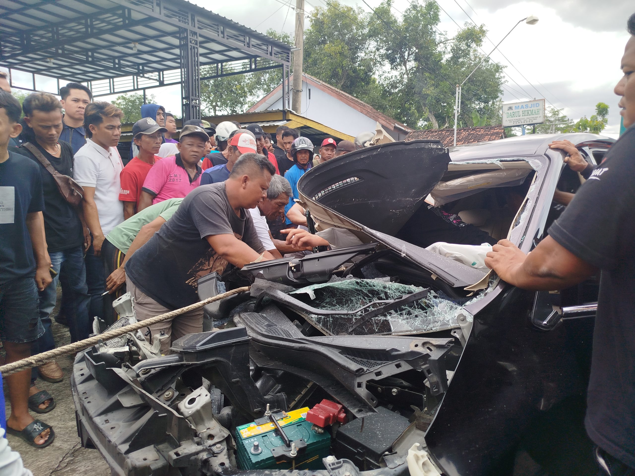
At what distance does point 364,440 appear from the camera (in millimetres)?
1441

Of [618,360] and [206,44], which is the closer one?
[618,360]

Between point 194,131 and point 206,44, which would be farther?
point 206,44

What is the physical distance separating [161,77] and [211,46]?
11.3 ft

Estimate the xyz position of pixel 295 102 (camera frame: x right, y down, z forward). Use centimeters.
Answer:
(-67, -413, 1261)

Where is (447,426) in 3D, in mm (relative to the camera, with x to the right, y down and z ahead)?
(432, 625, 1373)

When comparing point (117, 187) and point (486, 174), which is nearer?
point (486, 174)

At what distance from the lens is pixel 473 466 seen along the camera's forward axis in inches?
54.5

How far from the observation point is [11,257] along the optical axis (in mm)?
2707

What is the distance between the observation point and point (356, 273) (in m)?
2.58

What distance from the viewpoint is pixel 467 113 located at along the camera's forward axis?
103 feet

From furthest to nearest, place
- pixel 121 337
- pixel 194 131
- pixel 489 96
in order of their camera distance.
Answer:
pixel 489 96, pixel 194 131, pixel 121 337

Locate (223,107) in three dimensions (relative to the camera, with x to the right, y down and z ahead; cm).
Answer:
(-672, -935, 2964)

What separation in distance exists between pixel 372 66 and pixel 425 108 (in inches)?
181

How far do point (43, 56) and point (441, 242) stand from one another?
14738 millimetres

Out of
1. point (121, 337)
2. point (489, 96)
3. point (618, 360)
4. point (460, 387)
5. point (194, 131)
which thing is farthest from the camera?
point (489, 96)

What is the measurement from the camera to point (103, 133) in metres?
3.79

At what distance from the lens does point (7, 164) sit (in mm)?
2748

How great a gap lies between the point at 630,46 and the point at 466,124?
1336 inches

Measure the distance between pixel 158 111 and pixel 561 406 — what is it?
234 inches

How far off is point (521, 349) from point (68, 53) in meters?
15.0

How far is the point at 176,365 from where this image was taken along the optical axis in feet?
5.38

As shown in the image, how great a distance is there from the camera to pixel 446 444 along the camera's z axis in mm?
1360
